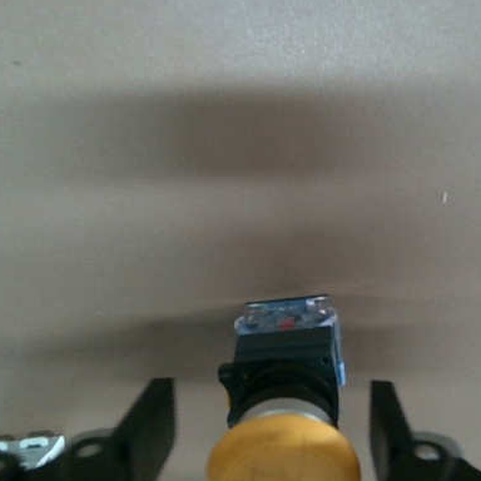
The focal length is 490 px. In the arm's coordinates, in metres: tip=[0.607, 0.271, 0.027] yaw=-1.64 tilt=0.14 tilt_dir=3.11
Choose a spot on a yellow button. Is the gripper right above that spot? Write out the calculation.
Yellow button: at (284, 471)
Where the gripper would land: (275, 405)
Gap right in the image ~ 0.005 m
Gap up in the image ~ 0.014 m (measured parallel to the ground, though from here the point appears below the landing spot)
Image right, in the arm's axes = (cos(yaw), sin(yaw)) = (cos(-1.64), sin(-1.64)) = (-0.069, -0.998)
Image up, in the arm's axes = (-sin(yaw), cos(yaw)) = (0.998, -0.069)
Move = gap right * image right + gap up * image up = 0.005 * (-0.069, -0.998) + 0.014 * (0.998, -0.069) = (0.014, -0.006) m
New position = tip + move = (0.607, 0.271) + (0.014, -0.006) = (0.621, 0.265) m
Length of the move = sqrt(0.014**2 + (-0.006)**2) = 0.015 m
Lined up (within 0.02 m)? 0.015 < 0.02, so yes
